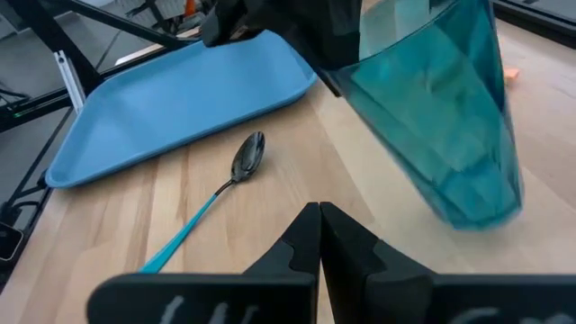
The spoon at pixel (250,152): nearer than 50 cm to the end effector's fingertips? yep
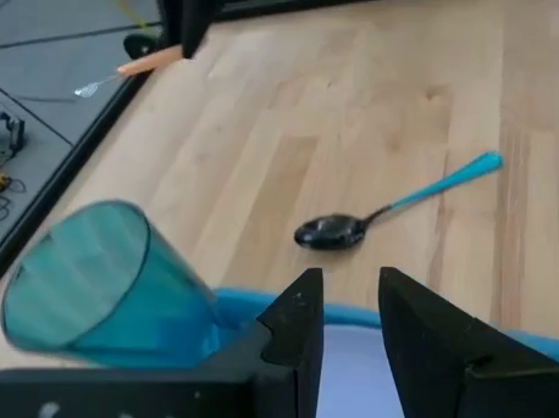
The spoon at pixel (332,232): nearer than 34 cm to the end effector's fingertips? yep
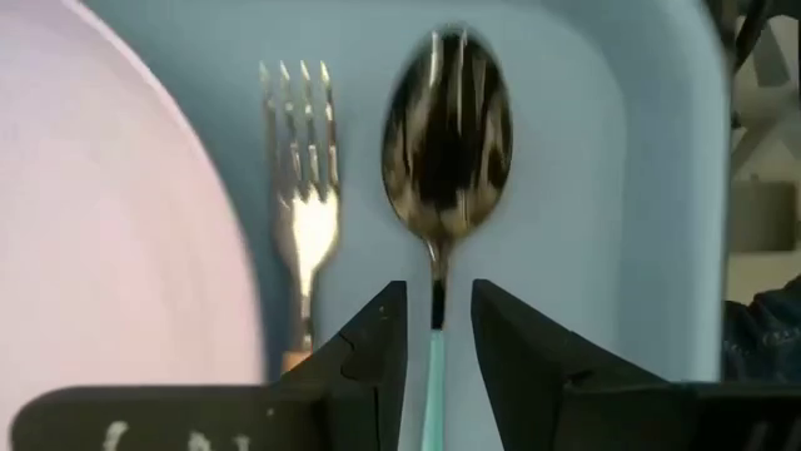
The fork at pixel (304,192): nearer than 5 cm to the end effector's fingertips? nope
